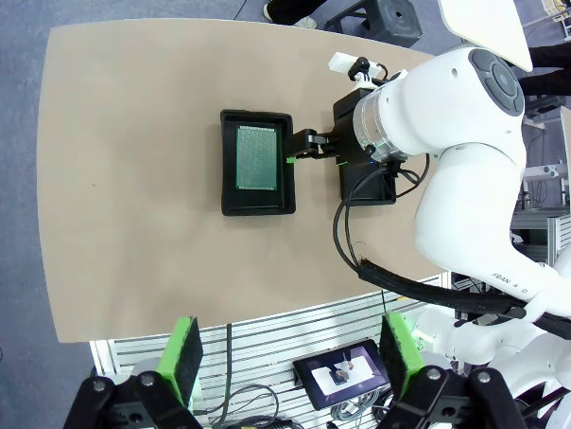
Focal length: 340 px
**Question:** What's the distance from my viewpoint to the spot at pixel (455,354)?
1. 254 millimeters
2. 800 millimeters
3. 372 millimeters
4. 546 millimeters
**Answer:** 2

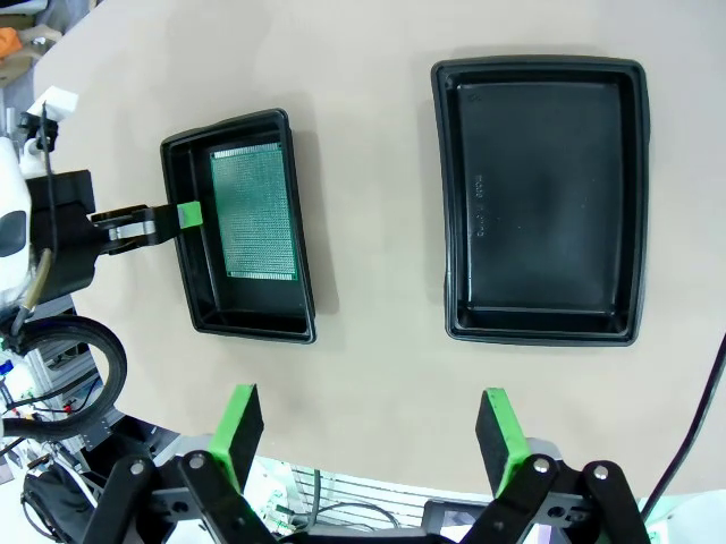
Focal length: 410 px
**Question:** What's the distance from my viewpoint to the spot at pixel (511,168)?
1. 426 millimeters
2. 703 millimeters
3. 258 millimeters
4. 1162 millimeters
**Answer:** 3

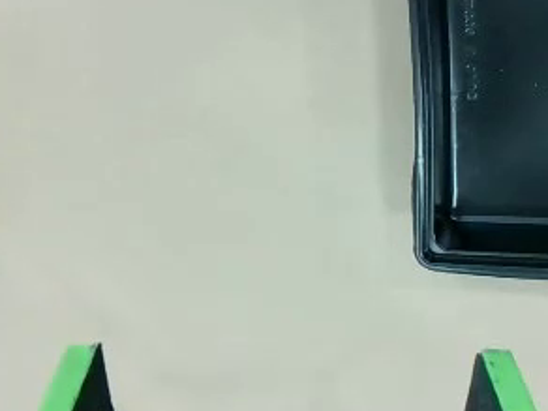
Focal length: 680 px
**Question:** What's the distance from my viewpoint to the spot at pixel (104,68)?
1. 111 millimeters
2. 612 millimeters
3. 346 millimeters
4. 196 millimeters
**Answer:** 3

